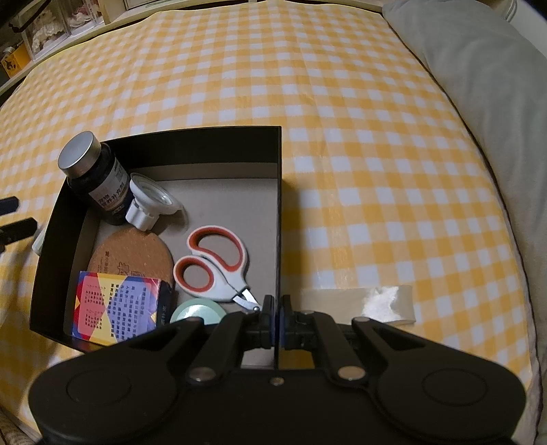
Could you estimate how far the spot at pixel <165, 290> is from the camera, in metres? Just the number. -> 0.179
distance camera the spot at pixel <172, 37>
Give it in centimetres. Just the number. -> 32.3
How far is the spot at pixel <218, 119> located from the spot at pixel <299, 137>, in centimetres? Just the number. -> 9.5
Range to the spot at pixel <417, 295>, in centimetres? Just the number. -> 20.1
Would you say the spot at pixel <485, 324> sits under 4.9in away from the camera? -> nope
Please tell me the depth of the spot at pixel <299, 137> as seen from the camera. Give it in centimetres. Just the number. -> 25.6
